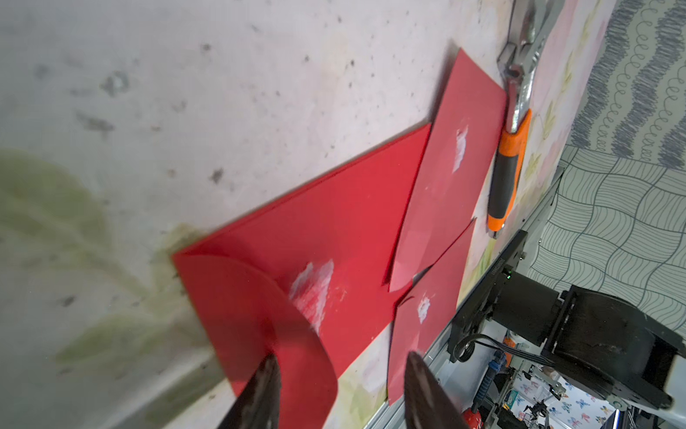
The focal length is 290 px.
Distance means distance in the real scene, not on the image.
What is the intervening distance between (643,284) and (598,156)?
231mm

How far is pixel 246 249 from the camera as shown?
8.4 centimetres

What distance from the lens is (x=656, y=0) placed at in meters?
0.386

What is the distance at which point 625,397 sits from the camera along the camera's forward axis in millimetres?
266

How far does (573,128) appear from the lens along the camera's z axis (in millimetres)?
504

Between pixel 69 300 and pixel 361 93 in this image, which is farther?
pixel 361 93

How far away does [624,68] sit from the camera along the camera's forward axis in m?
0.432

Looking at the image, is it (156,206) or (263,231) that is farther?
(263,231)

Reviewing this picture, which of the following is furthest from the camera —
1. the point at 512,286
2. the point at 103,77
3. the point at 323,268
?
the point at 512,286

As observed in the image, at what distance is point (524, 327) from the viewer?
0.323m

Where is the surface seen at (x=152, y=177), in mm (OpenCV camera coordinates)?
(-40, -7, 61)

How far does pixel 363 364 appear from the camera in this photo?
178 millimetres

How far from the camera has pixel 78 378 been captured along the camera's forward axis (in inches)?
2.54

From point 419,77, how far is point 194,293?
105 mm

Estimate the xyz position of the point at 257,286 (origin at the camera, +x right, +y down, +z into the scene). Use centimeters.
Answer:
(-2.4, 1.9, 8.4)

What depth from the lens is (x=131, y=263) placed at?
6.4 centimetres

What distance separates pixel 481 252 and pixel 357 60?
0.262 m

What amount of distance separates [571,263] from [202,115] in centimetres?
72.9

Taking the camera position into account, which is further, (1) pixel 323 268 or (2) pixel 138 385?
(1) pixel 323 268

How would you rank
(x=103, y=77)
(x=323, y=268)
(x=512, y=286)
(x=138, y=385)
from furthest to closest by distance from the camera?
(x=512, y=286), (x=323, y=268), (x=138, y=385), (x=103, y=77)

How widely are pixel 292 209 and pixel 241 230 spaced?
17 mm

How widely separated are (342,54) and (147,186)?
0.060 meters

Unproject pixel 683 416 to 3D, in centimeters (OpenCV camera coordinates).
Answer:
(28.7, 15.9, 25.3)
